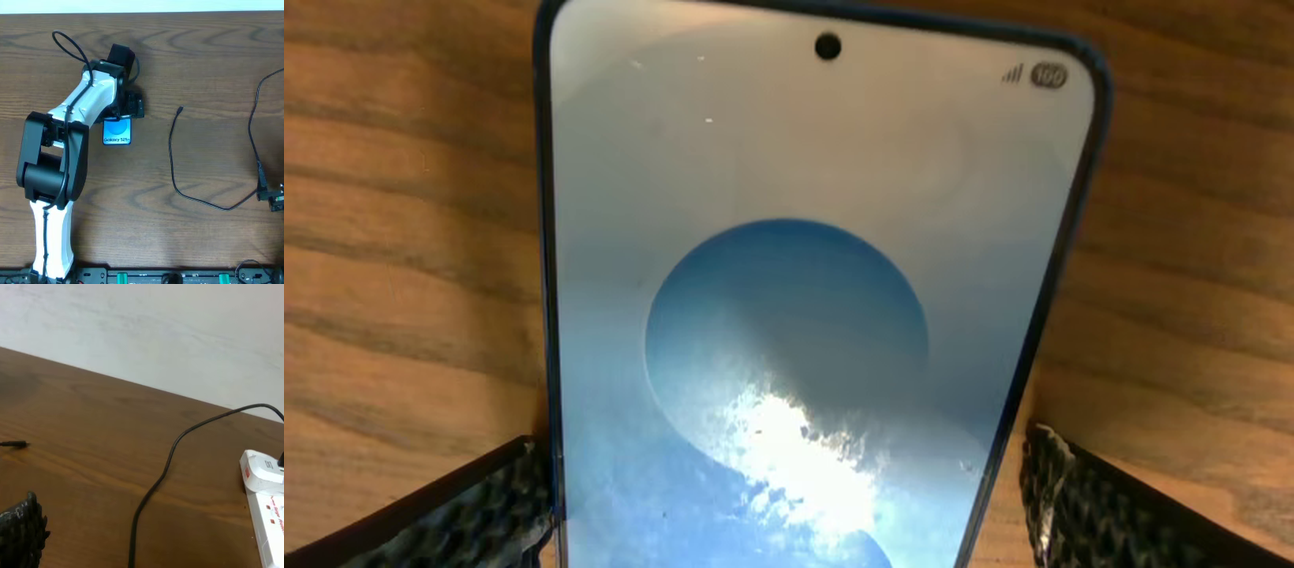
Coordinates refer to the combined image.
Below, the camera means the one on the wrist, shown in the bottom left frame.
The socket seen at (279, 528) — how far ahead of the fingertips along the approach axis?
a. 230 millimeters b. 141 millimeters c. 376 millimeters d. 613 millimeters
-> b.
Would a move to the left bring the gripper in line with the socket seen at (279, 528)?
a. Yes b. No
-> b.
